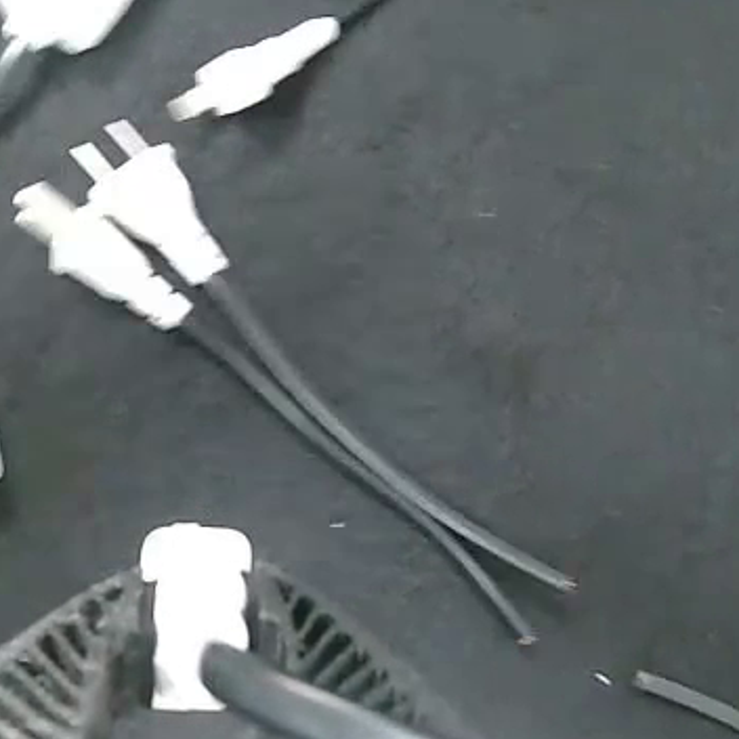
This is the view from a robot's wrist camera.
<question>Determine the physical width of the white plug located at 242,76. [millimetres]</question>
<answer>15 millimetres</answer>
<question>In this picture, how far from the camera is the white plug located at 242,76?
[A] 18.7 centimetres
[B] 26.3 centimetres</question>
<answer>[B]</answer>
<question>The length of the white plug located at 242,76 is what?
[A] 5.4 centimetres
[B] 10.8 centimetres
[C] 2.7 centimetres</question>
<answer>[A]</answer>
